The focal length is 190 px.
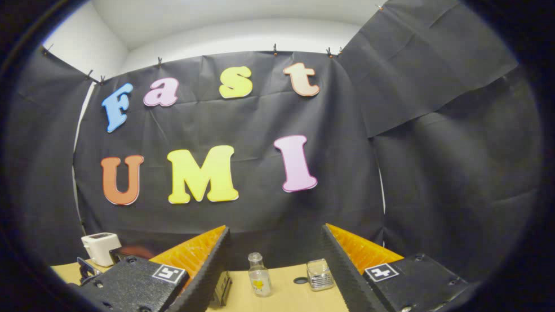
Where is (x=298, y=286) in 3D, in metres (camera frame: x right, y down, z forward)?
(0.075, 0.504, 0.463)

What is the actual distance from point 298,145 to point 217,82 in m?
0.632

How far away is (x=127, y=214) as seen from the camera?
66.3 cm

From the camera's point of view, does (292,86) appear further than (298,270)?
Yes

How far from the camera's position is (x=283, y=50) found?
43.51 inches

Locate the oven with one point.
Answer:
[222,288]

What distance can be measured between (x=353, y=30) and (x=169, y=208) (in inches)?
88.97

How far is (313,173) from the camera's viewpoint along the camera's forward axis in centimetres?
89.3

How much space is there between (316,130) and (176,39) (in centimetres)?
165.6

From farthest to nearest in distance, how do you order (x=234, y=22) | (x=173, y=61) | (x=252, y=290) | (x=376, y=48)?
(x=234, y=22) > (x=173, y=61) > (x=376, y=48) > (x=252, y=290)

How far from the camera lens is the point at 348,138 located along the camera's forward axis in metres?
0.943

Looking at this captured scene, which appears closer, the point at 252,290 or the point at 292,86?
the point at 252,290

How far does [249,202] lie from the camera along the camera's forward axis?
826 millimetres

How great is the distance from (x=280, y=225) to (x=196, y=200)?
0.425 meters

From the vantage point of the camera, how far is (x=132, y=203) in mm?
695

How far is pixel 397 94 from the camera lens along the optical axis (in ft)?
2.310

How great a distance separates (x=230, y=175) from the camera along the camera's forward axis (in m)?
0.845

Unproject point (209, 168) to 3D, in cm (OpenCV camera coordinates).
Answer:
(-32.9, 6.7, 83.9)
